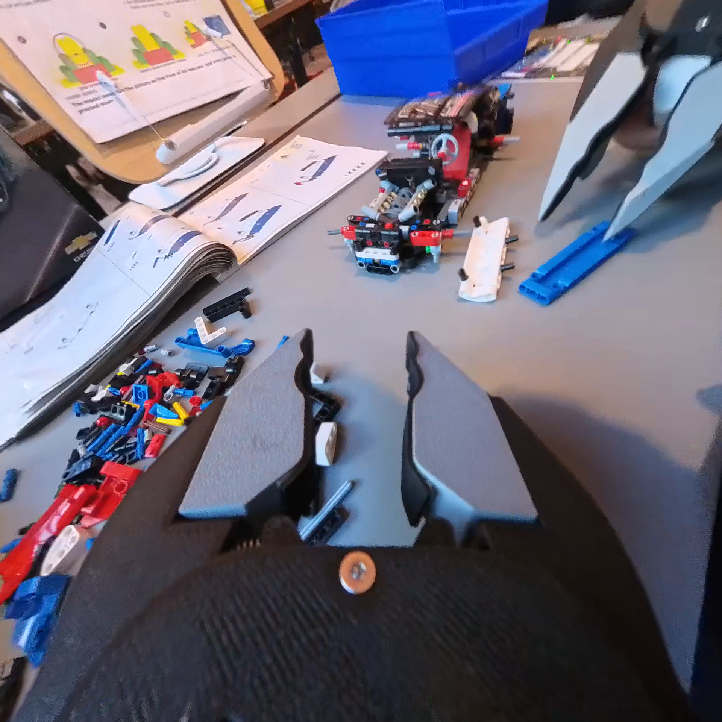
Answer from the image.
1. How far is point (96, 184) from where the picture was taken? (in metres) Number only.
1.864
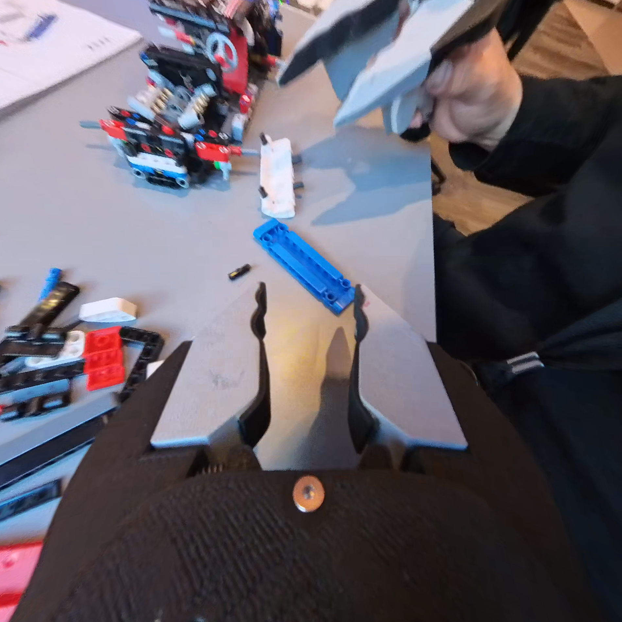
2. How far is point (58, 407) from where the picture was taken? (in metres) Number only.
0.130
